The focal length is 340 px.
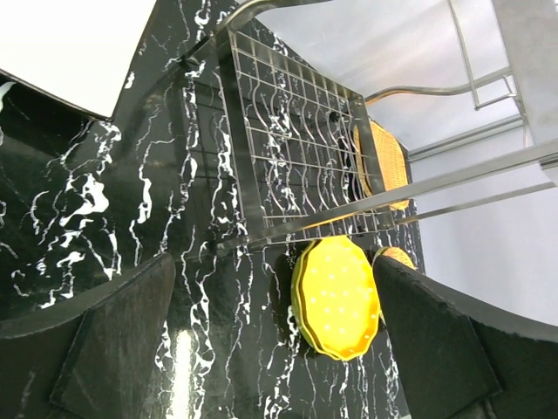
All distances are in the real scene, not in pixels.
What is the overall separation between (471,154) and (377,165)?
0.452 metres

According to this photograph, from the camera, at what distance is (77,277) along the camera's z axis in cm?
30.9

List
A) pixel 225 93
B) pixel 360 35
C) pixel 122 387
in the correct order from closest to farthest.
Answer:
pixel 122 387, pixel 225 93, pixel 360 35

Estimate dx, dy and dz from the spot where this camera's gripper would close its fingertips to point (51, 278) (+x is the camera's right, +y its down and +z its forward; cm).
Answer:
(-19.8, 3.8, 14.5)

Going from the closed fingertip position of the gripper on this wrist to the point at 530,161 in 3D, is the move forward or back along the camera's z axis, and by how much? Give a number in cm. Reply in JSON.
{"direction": "forward", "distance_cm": 7.1}

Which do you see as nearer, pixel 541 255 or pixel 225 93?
pixel 225 93

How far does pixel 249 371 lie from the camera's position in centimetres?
42.8

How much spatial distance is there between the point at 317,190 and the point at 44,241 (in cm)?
44.4

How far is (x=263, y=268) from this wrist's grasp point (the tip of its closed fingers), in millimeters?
343

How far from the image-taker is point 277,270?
19.97 inches

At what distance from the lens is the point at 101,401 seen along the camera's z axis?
0.282 ft

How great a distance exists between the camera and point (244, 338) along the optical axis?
1.422ft

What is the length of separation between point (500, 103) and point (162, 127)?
836 millimetres

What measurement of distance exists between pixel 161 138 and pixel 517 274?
86.6cm

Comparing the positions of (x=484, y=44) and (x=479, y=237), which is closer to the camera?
(x=484, y=44)

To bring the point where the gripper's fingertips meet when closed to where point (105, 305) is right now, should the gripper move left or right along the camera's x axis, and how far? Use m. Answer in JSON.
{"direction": "left", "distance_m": 0.043}

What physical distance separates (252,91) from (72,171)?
1.058ft

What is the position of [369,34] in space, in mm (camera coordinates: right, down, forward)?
(171, -343, 649)

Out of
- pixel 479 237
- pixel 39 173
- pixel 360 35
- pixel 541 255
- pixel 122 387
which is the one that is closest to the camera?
pixel 122 387

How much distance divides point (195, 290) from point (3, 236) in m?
0.190

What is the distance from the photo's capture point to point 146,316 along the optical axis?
114 mm

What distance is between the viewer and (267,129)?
0.565 meters

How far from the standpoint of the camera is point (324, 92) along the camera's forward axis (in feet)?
2.254

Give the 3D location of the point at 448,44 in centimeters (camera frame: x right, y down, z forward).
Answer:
(33.5, -33.6, 67.0)

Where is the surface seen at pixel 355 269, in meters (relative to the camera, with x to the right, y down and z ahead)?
(0.134, 0.101, 0.607)

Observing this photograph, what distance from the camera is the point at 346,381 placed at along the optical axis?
1.871 feet

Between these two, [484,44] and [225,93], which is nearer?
[225,93]
